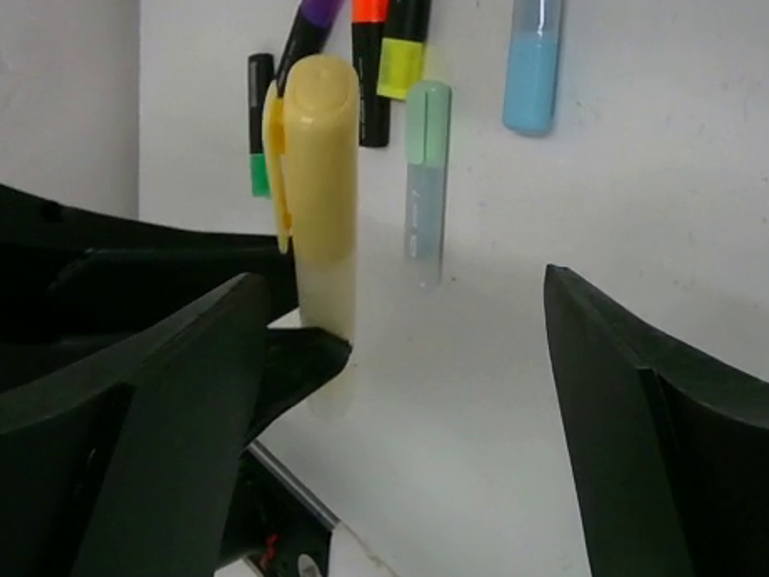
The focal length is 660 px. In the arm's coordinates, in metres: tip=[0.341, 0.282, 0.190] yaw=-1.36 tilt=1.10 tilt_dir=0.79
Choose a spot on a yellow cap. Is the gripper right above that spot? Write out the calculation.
Yellow cap: at (401, 55)
Going straight down, the gripper lands at: (714, 236)
Gap right in the image ~ -0.162 m
Gap up in the image ~ 0.091 m
Image right, in the arm's axes = (cos(yaw), sin(yaw)) = (cos(-1.36), sin(-1.36)) = (0.209, -0.978)
Image up, in the arm's axes = (-sin(yaw), cos(yaw)) = (0.978, 0.209)
Move = gap right * image right + gap up * image up = -0.162 * (0.209, -0.978) + 0.091 * (0.978, 0.209) = (0.055, 0.177) m
New position = tip + move = (0.341, 0.282) + (0.055, 0.177) = (0.396, 0.459) m
Length of the move = sqrt(0.055**2 + 0.177**2) = 0.185 m
Lined up (within 0.02 m)? 0.185 >= 0.02, so no
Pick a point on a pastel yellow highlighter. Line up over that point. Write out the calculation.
Pastel yellow highlighter: at (309, 122)
Going straight down, the gripper lands at: (714, 236)
Gap right in the image ~ 0.010 m, ignoring height (the point only appears left of the landing spot because of the viewpoint)
Gap up in the image ~ 0.035 m
Image right, in the arm's axes = (cos(yaw), sin(yaw)) = (cos(-1.36), sin(-1.36)) = (0.209, -0.978)
Image up, in the arm's axes = (-sin(yaw), cos(yaw)) = (0.978, 0.209)
Move = gap right * image right + gap up * image up = 0.010 * (0.209, -0.978) + 0.035 * (0.978, 0.209) = (0.036, -0.002) m
New position = tip + move = (0.341, 0.282) + (0.036, -0.002) = (0.377, 0.280) m
Length of the move = sqrt(0.036**2 + (-0.002)**2) = 0.036 m
Already lined up (within 0.02 m)? 0.036 >= 0.02, so no
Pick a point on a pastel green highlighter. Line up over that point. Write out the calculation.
Pastel green highlighter: at (431, 97)
Going straight down, the gripper lands at: (714, 236)
Gap right in the image ~ -0.147 m
Gap up in the image ~ 0.067 m
Image right, in the arm's axes = (cos(yaw), sin(yaw)) = (cos(-1.36), sin(-1.36)) = (0.209, -0.978)
Image up, in the arm's axes = (-sin(yaw), cos(yaw)) = (0.978, 0.209)
Move = gap right * image right + gap up * image up = -0.147 * (0.209, -0.978) + 0.067 * (0.978, 0.209) = (0.035, 0.158) m
New position = tip + move = (0.341, 0.282) + (0.035, 0.158) = (0.376, 0.440) m
Length of the move = sqrt(0.035**2 + 0.158**2) = 0.162 m
Already lined up (within 0.02 m)? 0.162 >= 0.02, so no
